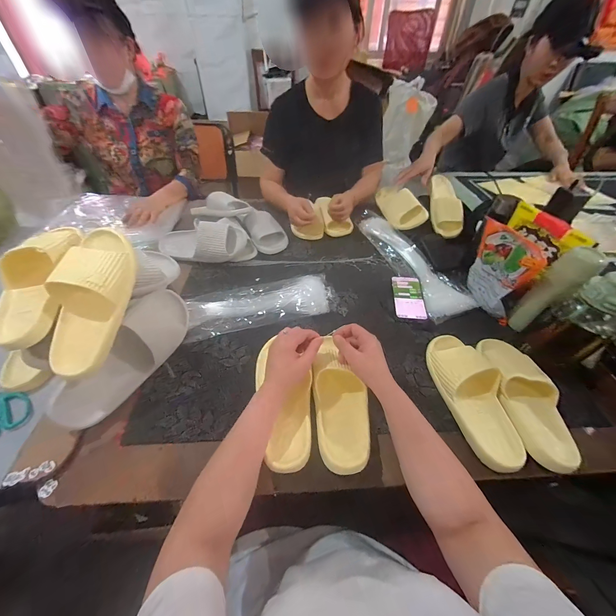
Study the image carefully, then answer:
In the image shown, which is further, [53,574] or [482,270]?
[53,574]

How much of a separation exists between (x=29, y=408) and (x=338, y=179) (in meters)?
1.06

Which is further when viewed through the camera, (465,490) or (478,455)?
(478,455)

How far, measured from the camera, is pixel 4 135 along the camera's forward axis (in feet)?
2.31

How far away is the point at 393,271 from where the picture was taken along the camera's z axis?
773mm

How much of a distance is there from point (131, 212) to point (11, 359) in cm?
58.6

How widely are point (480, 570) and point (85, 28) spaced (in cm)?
153.9

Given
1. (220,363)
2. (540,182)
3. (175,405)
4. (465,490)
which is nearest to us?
(465,490)

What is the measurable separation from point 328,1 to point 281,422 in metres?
1.02

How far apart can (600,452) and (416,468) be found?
358 mm

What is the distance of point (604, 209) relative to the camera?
84.6 cm

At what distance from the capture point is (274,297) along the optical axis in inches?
25.21

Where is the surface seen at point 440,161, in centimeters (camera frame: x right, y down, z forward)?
(60.6, -67.4, 123.9)

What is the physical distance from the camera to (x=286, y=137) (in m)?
0.99

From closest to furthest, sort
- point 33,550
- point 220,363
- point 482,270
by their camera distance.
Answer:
point 220,363, point 482,270, point 33,550

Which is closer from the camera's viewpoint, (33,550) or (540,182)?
(33,550)

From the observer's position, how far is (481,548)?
333 millimetres

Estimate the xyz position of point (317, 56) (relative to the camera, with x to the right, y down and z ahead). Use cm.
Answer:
(2.8, -72.0, 77.2)

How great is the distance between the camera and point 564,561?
0.65 meters

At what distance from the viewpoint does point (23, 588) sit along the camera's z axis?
745 millimetres

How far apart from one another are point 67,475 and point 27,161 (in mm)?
833

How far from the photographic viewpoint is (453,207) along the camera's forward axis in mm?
889

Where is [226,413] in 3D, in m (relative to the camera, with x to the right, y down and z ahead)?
(-0.145, 0.188, 0.482)
